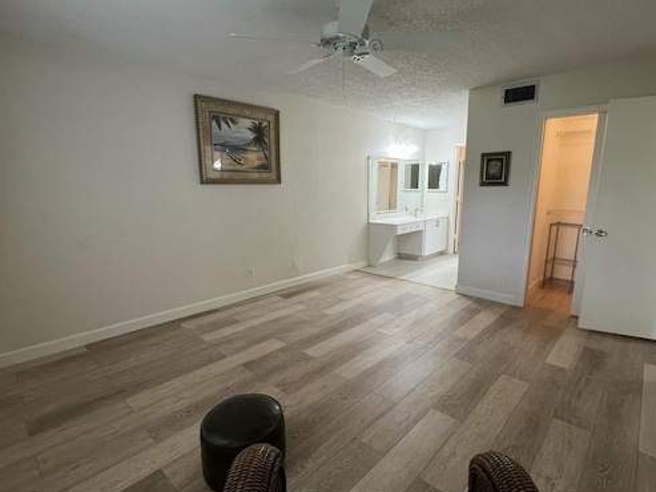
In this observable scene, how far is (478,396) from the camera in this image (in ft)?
6.97

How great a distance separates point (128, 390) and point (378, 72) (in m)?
2.82

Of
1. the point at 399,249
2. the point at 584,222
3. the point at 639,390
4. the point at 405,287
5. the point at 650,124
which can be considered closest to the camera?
the point at 639,390

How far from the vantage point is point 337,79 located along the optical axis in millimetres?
3481

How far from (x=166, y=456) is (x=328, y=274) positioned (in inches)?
138

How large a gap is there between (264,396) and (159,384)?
3.51ft

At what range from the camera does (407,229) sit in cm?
562

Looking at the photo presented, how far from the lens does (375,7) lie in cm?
207

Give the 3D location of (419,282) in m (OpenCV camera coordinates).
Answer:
(1.34, 0.54, 4.72)

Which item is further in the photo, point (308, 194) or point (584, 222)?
point (308, 194)

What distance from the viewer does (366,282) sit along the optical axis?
4.77 metres

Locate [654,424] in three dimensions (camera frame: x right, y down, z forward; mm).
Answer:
(1906, 1045, 1821)

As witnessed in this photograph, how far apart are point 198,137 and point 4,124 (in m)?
1.43

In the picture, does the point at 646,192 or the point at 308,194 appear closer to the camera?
the point at 646,192

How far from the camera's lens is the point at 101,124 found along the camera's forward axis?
2.98 m

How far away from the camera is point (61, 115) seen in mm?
2796

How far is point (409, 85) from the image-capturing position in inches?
143

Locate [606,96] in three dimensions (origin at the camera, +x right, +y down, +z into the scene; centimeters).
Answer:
(254, -136, 295)

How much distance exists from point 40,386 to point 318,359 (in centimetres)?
197

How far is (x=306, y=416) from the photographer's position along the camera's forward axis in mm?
2009

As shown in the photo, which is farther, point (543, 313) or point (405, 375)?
point (543, 313)

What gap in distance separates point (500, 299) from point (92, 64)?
15.3ft

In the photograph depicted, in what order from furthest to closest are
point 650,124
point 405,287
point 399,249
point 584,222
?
point 399,249 → point 405,287 → point 584,222 → point 650,124
